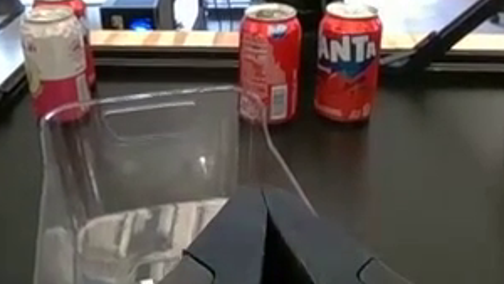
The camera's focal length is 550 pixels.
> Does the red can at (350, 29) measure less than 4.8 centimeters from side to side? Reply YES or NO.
NO.
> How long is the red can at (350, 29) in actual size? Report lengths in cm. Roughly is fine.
13 centimeters.
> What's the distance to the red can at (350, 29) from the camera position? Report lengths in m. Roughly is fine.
0.56 meters.
